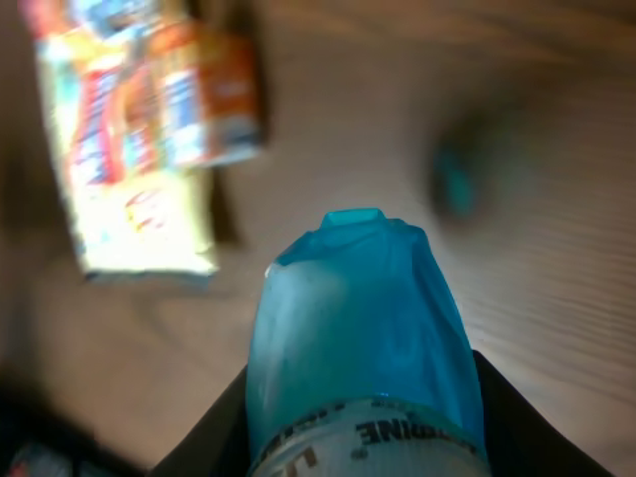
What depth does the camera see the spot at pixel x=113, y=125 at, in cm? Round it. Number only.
28
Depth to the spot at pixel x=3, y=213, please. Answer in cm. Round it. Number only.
41
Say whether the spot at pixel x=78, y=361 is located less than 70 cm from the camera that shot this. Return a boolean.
true
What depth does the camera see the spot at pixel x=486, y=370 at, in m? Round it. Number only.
0.08
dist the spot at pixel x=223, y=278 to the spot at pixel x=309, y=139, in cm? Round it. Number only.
12
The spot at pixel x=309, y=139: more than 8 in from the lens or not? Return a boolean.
true
